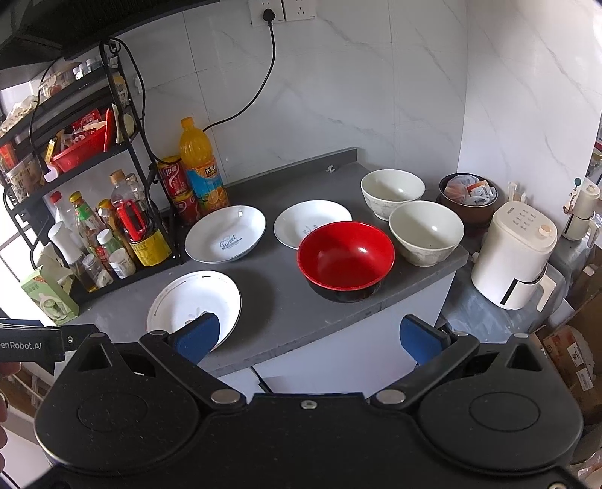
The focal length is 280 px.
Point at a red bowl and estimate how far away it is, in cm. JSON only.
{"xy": [345, 259], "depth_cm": 53.1}
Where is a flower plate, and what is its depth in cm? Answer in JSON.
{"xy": [194, 301], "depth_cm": 52.0}
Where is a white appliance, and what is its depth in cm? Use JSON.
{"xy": [514, 255], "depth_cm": 56.6}
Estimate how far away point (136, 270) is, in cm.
60.7
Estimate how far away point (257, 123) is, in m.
0.69
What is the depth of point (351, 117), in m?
0.79
